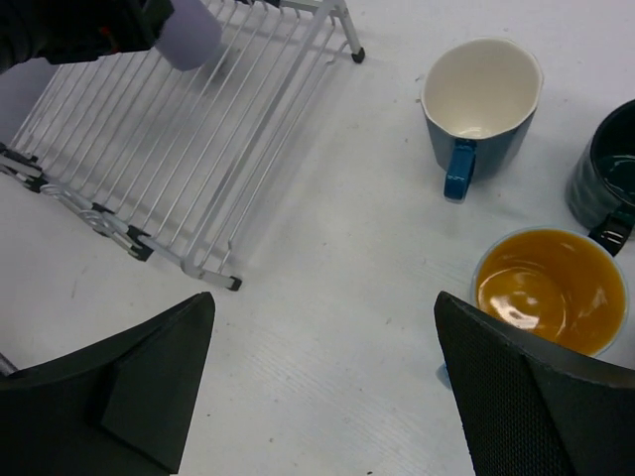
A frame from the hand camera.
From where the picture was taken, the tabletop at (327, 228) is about 40.7 cm away.
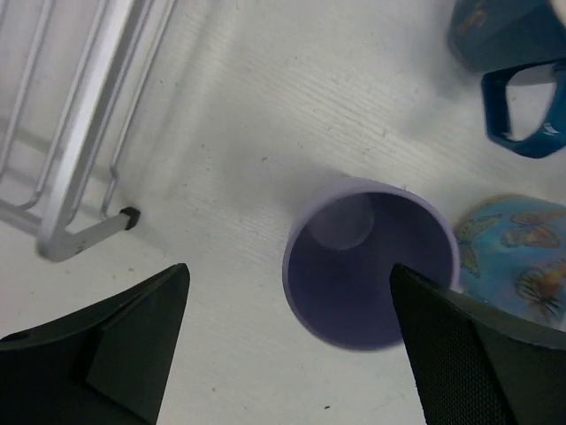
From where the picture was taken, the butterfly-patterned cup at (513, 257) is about 18.7 cm away.
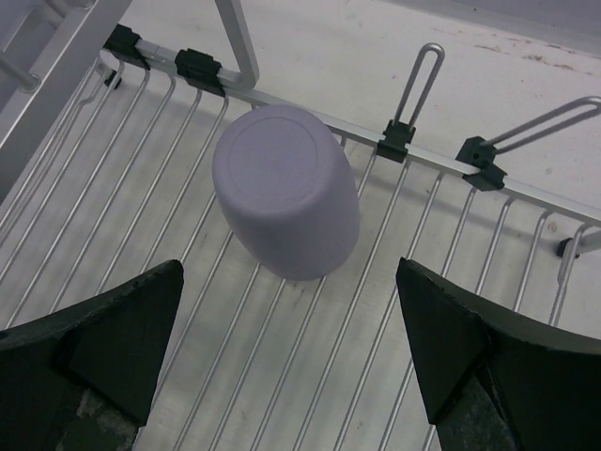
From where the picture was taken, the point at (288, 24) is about 34.2 cm away.
